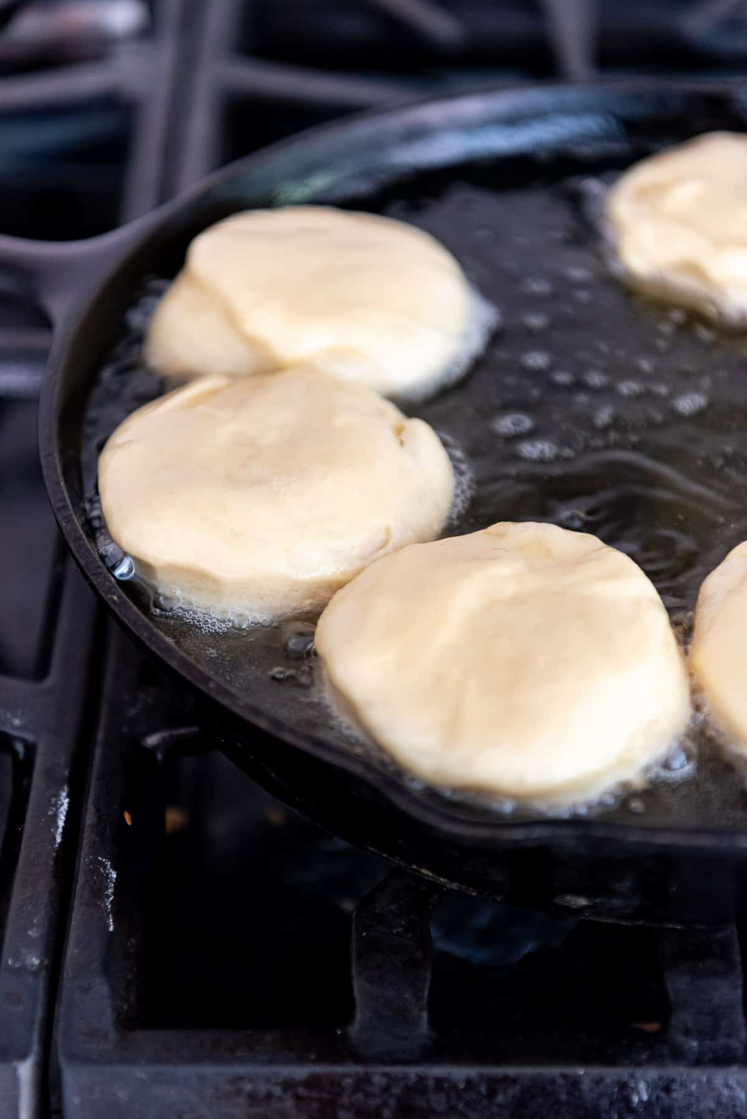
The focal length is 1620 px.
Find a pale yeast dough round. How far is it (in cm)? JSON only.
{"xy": [507, 664], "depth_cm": 36.0}
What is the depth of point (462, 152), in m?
0.535
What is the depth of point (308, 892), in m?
0.425
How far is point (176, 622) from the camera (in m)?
0.388
